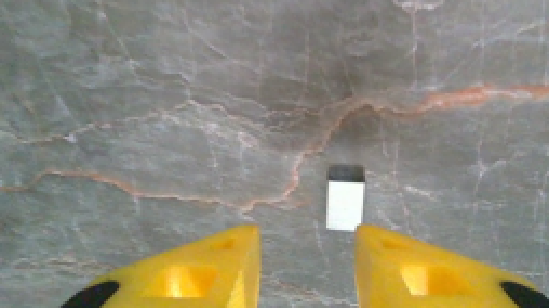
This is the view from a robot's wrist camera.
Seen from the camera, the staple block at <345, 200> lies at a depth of 12 cm.
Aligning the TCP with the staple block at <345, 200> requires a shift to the right.
